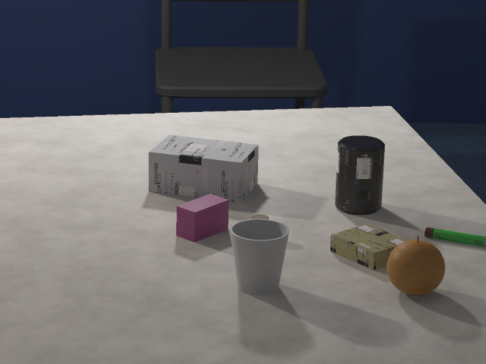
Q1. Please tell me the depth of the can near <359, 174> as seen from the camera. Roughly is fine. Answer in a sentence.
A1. The camera's distance to the can near <359, 174> comes out to 7 feet.

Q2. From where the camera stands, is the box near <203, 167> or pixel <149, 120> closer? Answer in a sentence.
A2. Comparing the box near <203, 167> with pixel <149, 120>, the nearer to the camera is the box near <203, 167>.

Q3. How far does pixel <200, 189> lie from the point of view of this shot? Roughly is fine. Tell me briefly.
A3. Pixel <200, 189> sits 7 feet from the camera.

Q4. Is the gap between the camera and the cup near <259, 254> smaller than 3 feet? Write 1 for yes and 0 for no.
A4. 0

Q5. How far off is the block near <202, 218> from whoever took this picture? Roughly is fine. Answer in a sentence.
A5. The camera's distance to the block near <202, 218> comes out to 7 feet.

